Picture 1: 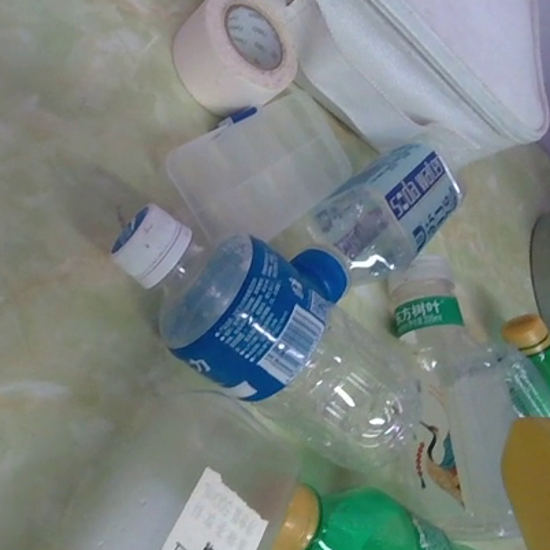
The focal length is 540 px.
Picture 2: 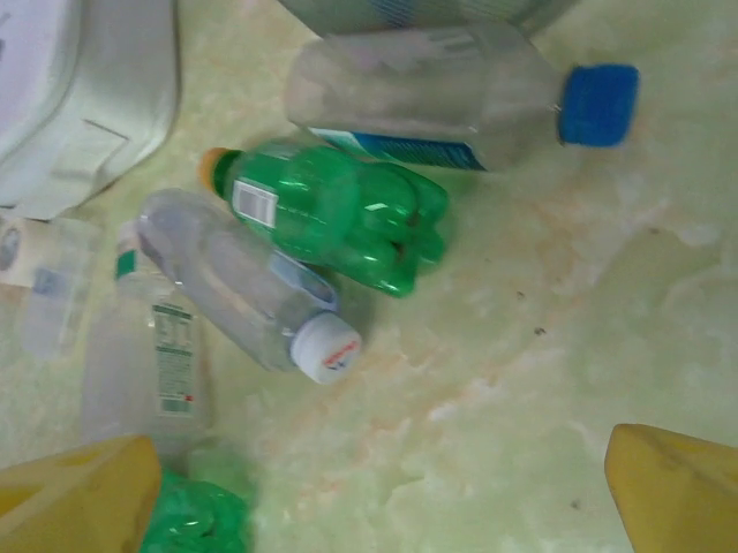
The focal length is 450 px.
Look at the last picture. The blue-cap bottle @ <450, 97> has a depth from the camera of 0.184 m.
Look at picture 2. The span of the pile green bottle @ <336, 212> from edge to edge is 0.055 m.
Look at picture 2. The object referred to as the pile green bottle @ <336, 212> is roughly 0.119 m long.
